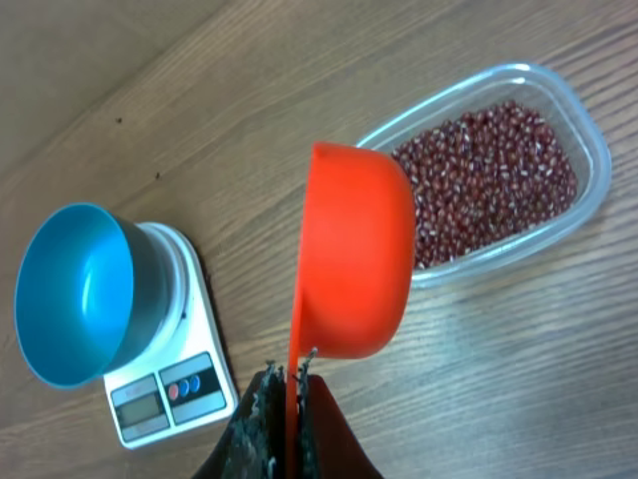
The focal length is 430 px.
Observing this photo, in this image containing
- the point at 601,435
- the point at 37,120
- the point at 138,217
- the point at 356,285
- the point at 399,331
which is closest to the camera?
the point at 356,285

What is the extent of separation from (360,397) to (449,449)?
0.251 feet

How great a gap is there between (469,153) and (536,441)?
20.5 centimetres

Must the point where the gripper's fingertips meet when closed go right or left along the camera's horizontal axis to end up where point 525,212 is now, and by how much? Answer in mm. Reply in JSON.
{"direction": "right", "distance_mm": 144}

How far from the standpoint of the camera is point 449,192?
309mm

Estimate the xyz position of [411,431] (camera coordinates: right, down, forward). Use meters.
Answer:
(0.072, 0.150, 0.340)

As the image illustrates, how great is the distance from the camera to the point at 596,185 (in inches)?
9.85

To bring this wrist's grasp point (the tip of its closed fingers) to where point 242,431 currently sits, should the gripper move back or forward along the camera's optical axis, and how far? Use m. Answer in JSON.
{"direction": "back", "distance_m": 0.029}

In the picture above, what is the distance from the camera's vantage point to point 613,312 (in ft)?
0.980

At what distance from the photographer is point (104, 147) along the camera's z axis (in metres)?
0.549

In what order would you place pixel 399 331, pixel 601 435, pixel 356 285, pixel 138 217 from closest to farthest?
1. pixel 356 285
2. pixel 601 435
3. pixel 399 331
4. pixel 138 217

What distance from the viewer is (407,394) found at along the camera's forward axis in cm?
34.5

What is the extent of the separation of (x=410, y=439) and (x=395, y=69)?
315 mm

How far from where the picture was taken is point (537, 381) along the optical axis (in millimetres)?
311

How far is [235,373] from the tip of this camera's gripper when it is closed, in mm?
341

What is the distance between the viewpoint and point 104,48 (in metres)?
0.498

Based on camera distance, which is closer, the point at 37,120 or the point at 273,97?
the point at 273,97

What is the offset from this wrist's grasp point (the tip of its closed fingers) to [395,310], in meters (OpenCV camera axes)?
(0.021, -0.019, 0.000)

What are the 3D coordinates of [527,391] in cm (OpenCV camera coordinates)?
(14.8, 10.8, 31.2)

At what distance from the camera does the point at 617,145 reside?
0.312 metres

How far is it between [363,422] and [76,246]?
1.106 feet

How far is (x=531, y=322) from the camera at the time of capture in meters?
0.318

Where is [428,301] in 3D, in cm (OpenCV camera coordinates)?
(8.7, 5.0, 35.0)

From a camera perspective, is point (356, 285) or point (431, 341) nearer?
point (356, 285)

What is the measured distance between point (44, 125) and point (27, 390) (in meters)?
0.357

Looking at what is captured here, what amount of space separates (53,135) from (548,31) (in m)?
0.609
